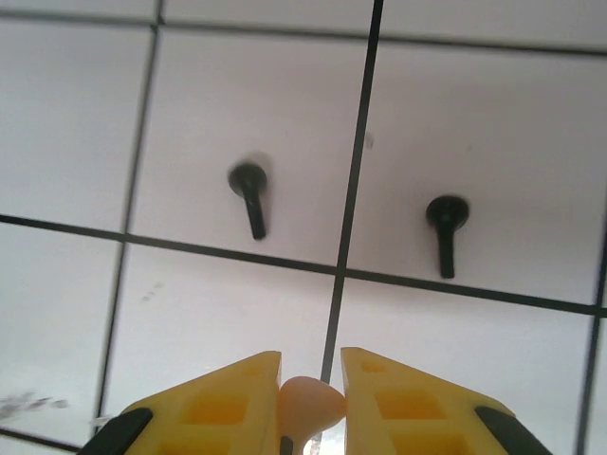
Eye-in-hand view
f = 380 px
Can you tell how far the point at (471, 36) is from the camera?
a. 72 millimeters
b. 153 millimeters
b
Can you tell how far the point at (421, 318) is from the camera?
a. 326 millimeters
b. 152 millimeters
b
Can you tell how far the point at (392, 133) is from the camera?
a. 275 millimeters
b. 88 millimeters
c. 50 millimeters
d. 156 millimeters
d
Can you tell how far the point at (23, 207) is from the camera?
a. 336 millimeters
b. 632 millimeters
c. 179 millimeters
c
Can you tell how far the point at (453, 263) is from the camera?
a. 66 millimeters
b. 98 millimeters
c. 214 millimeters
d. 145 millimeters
d
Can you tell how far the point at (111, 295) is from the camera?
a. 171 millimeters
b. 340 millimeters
a
